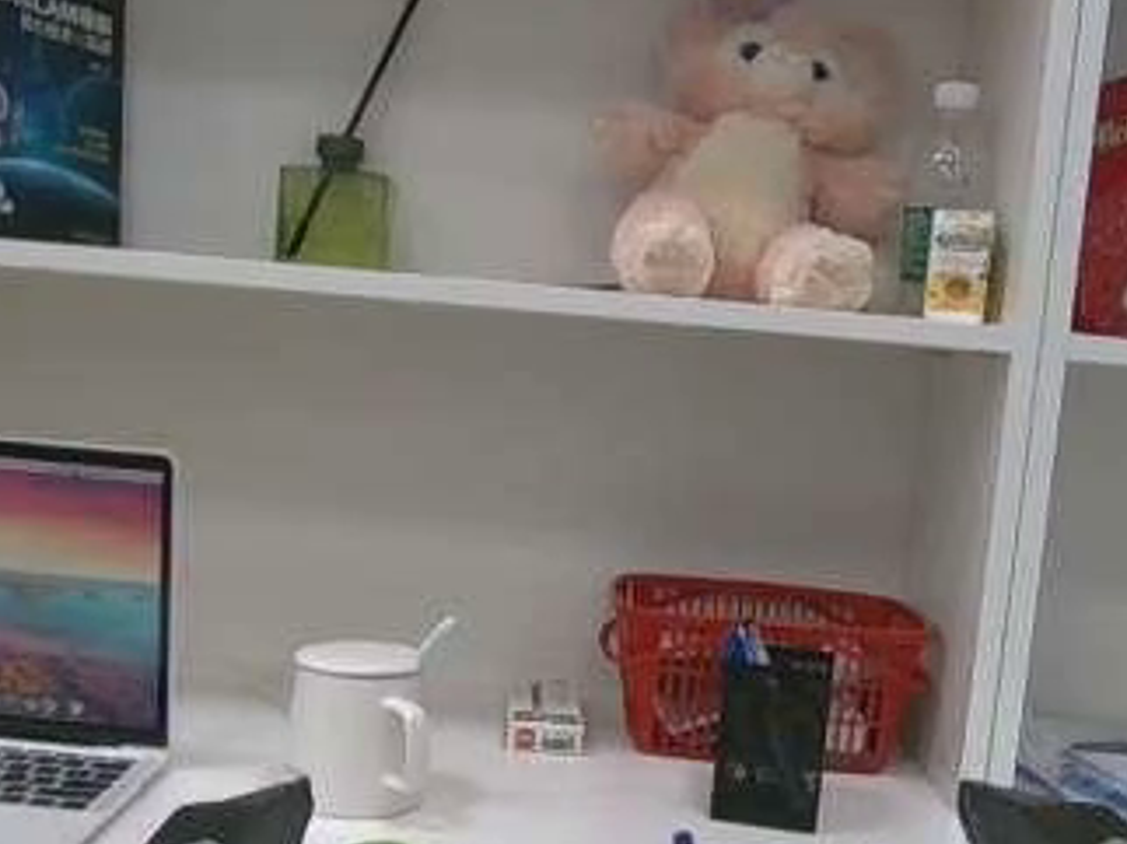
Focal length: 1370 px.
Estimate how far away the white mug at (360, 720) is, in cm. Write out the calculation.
Actual span ≈ 10.8 cm
Opposite edges: (360, 642), (360, 817)
Span in the image = 817 - 642 = 175 px
Depth = focal length · actual span / span in the image = 1370 · 10.8 / 175 = 84.5 cm
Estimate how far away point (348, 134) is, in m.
1.129
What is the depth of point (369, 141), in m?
1.160
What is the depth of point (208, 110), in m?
1.156
